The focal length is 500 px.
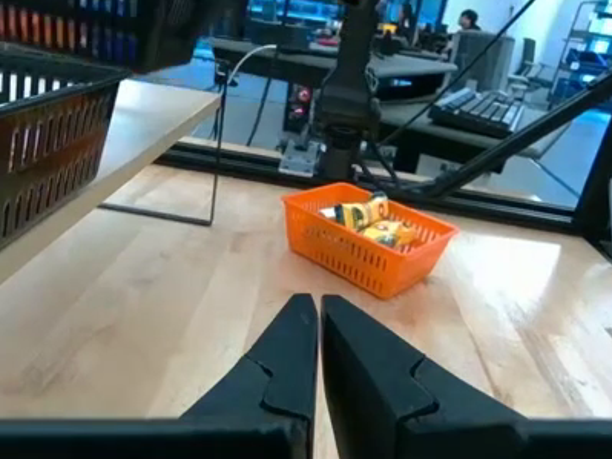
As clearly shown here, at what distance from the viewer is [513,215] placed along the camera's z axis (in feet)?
2.421

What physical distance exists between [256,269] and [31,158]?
0.343 metres

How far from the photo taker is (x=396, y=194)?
739 millimetres

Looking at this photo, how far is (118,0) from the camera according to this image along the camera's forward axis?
25.9 cm

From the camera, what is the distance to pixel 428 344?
16.86 inches

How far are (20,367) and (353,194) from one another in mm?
386

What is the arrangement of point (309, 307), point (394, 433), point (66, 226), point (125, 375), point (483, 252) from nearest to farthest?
point (394, 433) < point (309, 307) < point (66, 226) < point (125, 375) < point (483, 252)

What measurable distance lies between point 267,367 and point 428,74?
143.9 centimetres

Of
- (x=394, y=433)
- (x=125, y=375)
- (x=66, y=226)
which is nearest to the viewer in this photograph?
(x=394, y=433)

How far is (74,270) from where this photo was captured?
435mm

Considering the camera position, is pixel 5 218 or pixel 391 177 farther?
pixel 391 177

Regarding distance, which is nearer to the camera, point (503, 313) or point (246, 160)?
point (503, 313)

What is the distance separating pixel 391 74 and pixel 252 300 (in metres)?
0.995

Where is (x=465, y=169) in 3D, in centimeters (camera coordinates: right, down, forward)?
(23.2, -8.8, 74.6)

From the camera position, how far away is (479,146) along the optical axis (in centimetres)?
93.4

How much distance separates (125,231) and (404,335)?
306 mm

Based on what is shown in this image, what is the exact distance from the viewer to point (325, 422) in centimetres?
33.0

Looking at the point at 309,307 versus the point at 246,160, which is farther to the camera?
the point at 246,160

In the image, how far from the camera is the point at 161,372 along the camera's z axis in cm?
34.0

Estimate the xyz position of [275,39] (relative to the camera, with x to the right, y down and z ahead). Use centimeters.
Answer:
(-7.4, -44.9, 116.4)

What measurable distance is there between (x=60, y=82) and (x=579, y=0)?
447.6 centimetres

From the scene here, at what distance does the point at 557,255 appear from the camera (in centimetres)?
65.8

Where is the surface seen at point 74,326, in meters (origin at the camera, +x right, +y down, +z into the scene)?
(-0.177, 0.074, 0.367)
